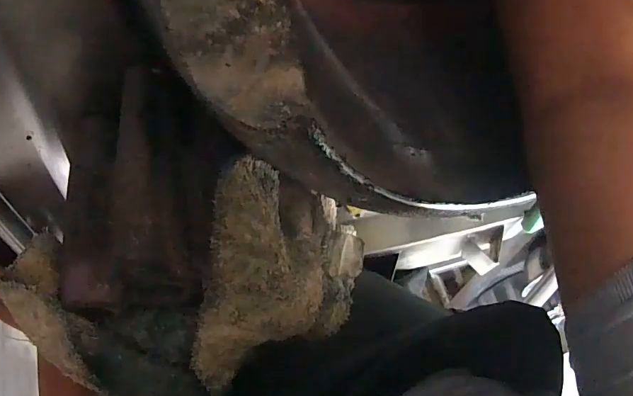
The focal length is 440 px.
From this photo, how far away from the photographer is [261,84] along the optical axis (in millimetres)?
152

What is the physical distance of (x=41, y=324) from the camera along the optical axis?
173 mm

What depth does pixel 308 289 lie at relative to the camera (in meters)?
0.210

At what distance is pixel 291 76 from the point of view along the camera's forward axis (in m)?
0.155

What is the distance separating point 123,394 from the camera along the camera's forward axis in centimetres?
19.1

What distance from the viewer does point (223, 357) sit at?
212 millimetres

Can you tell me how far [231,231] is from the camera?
0.188 m

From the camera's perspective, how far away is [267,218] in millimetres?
209

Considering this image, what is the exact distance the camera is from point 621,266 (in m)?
0.155
